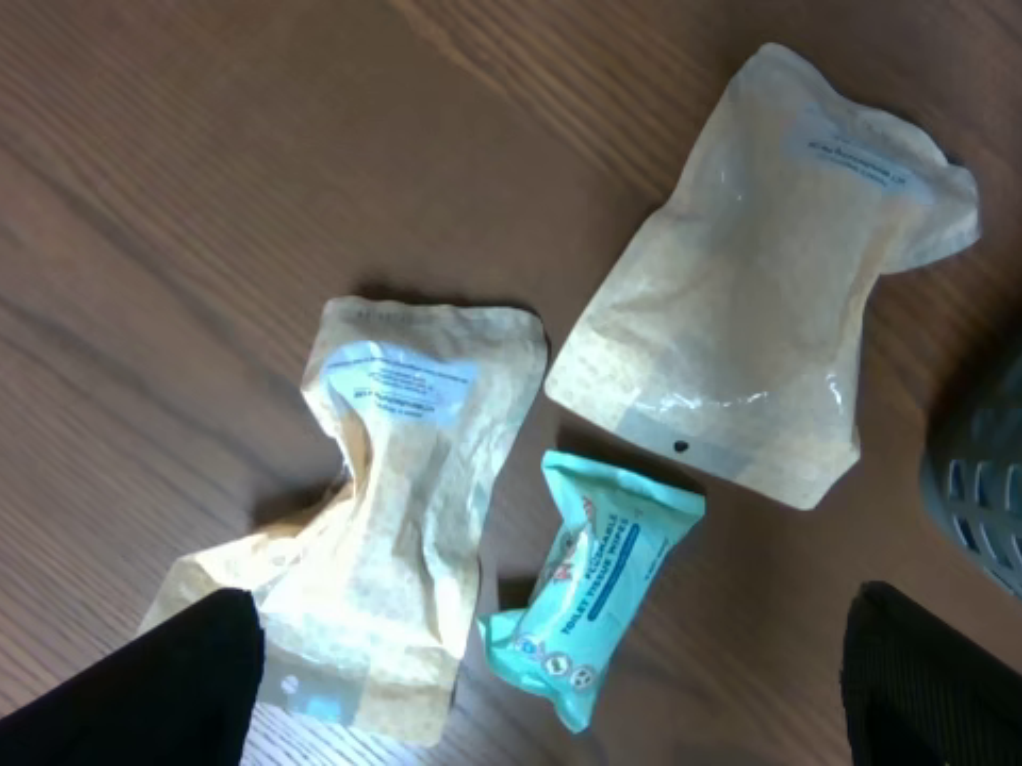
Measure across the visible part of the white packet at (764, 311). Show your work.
Physical size ~ 20.9 cm
Edges: (675, 459), (885, 113)
Apparent size = sqrt((885 - 675)**2 + (459 - 113)**2) = 405 px
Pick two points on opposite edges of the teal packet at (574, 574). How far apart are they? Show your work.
Physical size ~ 11.8 cm
Edges: (514, 684), (630, 474)
Apparent size = sqrt((630 - 514)**2 + (684 - 474)**2) = 240 px
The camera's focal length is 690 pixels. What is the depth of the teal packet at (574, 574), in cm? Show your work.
Depth = focal length * physical size / apparent size = 690 * 11.8 / 240 = 33.9 cm
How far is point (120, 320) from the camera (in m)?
0.37
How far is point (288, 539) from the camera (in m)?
0.31
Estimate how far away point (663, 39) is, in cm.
37.3
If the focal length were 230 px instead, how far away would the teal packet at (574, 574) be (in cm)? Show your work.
Depth = focal length * physical size / apparent size = 230 * 11.8 / 240 = 11.3 cm
